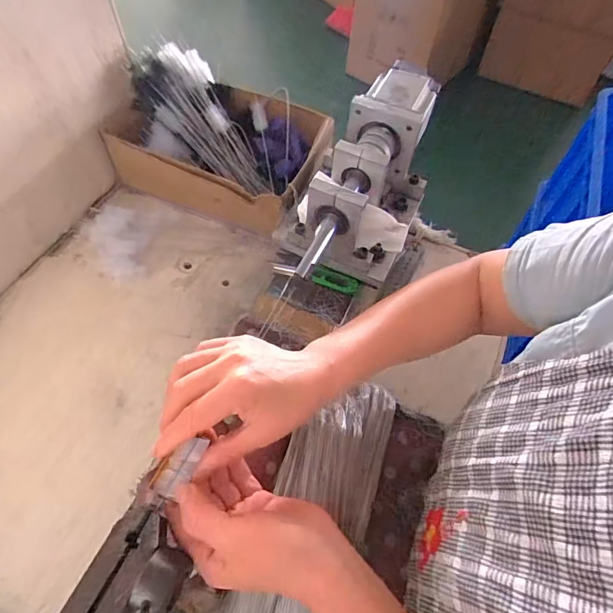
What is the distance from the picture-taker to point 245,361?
0.304 metres

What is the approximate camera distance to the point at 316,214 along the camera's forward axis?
0.464 metres

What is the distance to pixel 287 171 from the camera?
630 mm

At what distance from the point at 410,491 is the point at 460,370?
0.158m

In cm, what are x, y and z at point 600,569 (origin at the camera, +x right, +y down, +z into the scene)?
(13.2, 11.8, 19.3)

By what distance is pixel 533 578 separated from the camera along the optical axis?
8.65 inches

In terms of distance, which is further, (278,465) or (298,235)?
(298,235)

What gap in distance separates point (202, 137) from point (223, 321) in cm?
27.4

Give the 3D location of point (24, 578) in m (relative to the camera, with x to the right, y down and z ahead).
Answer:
(-0.262, 0.252, 0.398)

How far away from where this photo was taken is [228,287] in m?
0.585

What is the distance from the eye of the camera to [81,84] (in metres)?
0.549

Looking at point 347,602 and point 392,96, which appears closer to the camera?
point 347,602

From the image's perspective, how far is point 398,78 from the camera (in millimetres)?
534

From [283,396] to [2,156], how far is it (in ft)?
1.479

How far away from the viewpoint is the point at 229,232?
0.629 m

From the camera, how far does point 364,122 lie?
52.0 cm

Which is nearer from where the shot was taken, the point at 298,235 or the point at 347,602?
the point at 347,602

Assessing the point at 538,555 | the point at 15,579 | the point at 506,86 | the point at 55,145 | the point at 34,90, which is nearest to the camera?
the point at 538,555

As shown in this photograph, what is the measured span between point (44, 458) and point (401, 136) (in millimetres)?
537

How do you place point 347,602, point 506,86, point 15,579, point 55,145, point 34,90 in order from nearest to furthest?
point 347,602, point 15,579, point 34,90, point 55,145, point 506,86

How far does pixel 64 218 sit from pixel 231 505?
496 mm

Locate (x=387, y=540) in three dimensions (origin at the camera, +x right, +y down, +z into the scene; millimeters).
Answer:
(80, 231, 423)

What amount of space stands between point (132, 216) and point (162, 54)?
233 millimetres
